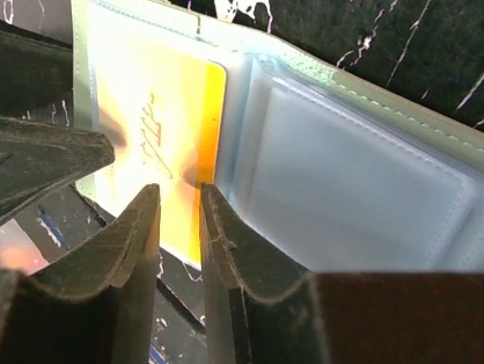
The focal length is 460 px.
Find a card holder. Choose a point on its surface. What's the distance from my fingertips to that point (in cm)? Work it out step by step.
Where the fingertips would meet: pixel (179, 196), depth ~ 14.9 cm
Card holder: pixel (343, 191), depth ~ 11.5 cm
Forward = object depth - fingertip depth = 11.5 - 14.9 = -3.4 cm
Right of the fingertips ~ 4.2 cm
Down from the fingertips ~ -0.6 cm
Total distance = sqrt(forward**2 + right**2 + down**2) = sqrt((-3.4)**2 + 4.2**2 + (-0.6)**2) = 5.4 cm
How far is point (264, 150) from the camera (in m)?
0.129
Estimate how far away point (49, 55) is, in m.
0.187
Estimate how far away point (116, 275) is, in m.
0.076
